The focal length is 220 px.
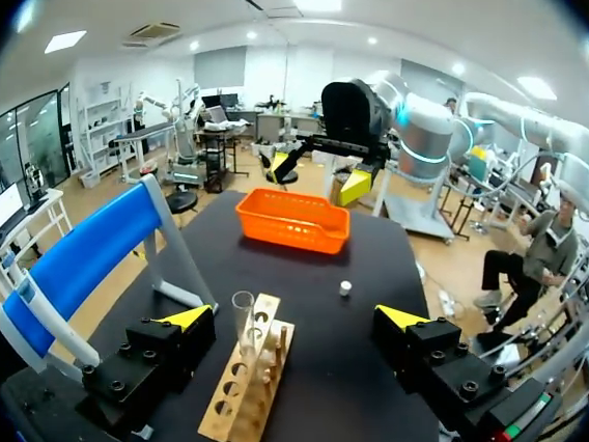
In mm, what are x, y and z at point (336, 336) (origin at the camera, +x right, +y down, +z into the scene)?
(80, 217, 369)

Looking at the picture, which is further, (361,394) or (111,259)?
(361,394)

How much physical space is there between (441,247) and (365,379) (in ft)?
7.117

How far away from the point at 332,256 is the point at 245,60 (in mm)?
5799

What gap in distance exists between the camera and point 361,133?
0.267 metres

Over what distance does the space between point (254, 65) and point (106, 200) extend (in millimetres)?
4486

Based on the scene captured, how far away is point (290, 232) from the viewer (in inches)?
21.65

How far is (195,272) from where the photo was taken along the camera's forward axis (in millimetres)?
339

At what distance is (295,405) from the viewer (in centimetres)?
25.2

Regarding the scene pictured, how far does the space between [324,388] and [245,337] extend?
0.605 ft

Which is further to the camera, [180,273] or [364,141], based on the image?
[180,273]

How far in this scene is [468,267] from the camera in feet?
5.567

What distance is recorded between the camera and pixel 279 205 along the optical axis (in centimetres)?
67.6

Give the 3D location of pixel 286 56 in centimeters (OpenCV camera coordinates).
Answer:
(-17.0, -392.1, 417.3)

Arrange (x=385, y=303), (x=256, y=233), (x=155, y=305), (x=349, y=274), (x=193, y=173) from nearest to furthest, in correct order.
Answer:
(x=155, y=305) < (x=385, y=303) < (x=349, y=274) < (x=256, y=233) < (x=193, y=173)

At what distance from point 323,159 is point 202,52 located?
4.638m

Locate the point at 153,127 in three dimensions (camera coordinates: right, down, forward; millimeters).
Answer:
(-2232, -1526, 2767)

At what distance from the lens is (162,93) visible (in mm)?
4001

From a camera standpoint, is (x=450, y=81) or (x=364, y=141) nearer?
(x=364, y=141)

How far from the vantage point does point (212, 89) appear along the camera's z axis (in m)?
4.903

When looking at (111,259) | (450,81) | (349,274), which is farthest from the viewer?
(450,81)

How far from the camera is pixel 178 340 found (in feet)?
0.214

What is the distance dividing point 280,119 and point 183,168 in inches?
80.54
